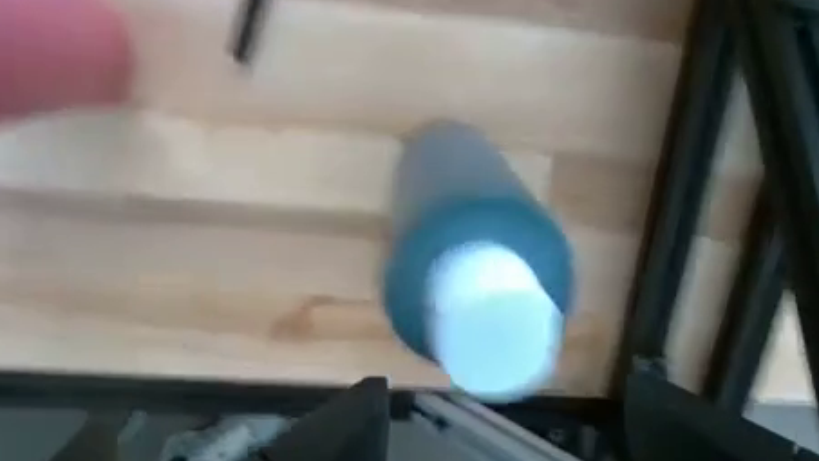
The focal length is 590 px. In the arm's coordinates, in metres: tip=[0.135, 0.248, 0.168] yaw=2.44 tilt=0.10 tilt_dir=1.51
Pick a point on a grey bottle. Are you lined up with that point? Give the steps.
Grey bottle: at (478, 286)
Where the gripper would land: (506, 351)
Error right in the image ≈ -0.006 m
Error up in the image ≈ 0.013 m
Image right, in the arm's axes = (cos(yaw), sin(yaw)) = (cos(2.44), sin(2.44)) = (-0.764, 0.645)
Image up, in the arm's axes = (-sin(yaw), cos(yaw)) = (-0.645, -0.764)
Move = error right * image right + error up * image up = -0.006 * (-0.764, 0.645) + 0.013 * (-0.645, -0.764) = (-0.004, -0.014) m
Goal = tip + move = (0.135, 0.248) + (-0.004, -0.014) = (0.131, 0.234) m
Length of the move = sqrt((-0.004)^2 + (-0.014)^2) = 0.015 m
Lined up (within 0.02 m)? 0.015 < 0.02, so yes
